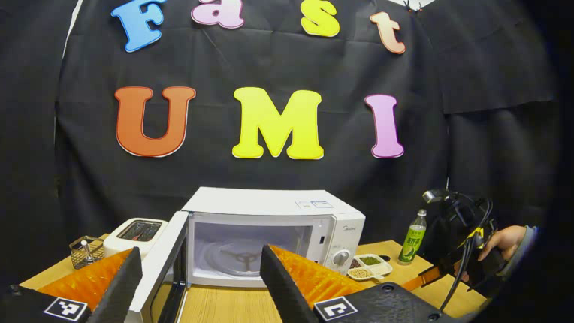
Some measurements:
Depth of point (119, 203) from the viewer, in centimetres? 68.7 centimetres
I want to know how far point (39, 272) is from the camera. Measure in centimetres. 43.7 centimetres
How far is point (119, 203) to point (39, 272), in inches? 19.8 inches
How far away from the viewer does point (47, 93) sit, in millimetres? 497 millimetres
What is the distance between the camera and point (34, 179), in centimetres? 47.5 centimetres
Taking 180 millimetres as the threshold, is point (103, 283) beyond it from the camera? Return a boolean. False
